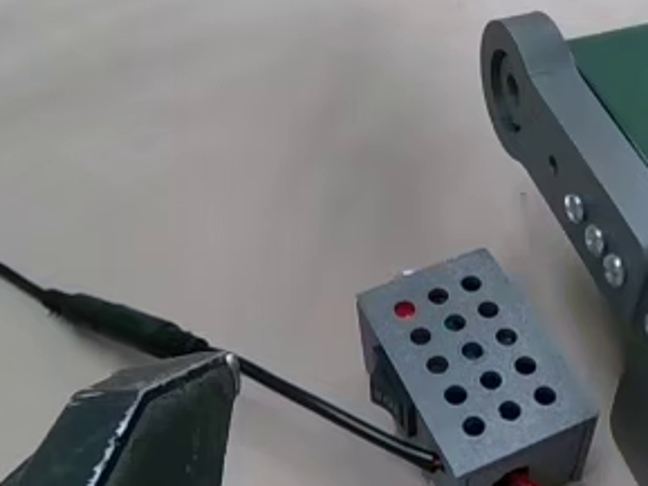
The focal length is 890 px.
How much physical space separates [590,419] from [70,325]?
0.485ft

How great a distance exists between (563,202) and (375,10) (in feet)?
0.516

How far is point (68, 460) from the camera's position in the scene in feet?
0.229

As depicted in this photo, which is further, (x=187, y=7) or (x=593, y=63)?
(x=187, y=7)

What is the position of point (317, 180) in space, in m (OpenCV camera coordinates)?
(-0.001, -0.020, 0.289)

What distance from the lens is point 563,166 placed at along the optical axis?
20.8 centimetres

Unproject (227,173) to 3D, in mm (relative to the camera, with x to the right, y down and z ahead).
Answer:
(-30, -22, 295)

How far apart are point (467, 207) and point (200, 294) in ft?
0.277

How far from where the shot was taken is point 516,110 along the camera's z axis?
0.767 ft

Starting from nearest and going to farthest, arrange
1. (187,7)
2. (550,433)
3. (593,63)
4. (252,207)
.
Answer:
(550,433) → (593,63) → (252,207) → (187,7)

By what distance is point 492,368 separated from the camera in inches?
7.98

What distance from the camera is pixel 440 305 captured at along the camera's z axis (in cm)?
21.8

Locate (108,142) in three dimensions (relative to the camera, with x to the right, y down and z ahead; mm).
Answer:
(-70, -32, 310)

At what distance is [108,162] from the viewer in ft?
0.995

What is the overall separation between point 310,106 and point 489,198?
0.074 metres

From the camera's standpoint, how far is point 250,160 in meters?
0.298

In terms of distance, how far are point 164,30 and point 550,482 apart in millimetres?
224

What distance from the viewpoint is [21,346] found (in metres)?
0.256

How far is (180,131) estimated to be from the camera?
0.310 metres

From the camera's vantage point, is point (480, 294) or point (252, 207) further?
point (252, 207)

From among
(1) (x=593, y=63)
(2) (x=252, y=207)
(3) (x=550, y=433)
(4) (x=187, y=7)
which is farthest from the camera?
(4) (x=187, y=7)

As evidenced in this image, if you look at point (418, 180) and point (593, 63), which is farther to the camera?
point (418, 180)

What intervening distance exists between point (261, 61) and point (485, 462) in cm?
19.0
